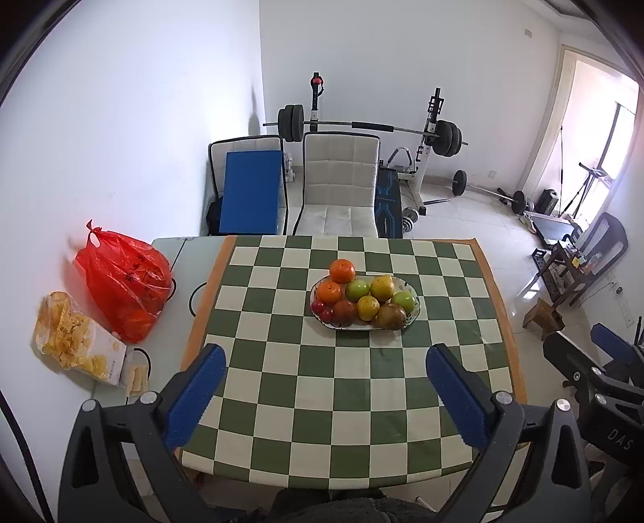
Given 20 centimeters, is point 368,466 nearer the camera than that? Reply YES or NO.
NO
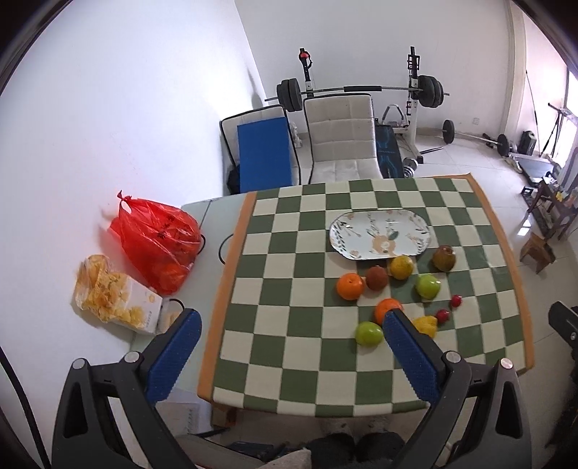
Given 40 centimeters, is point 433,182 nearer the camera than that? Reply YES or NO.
NO
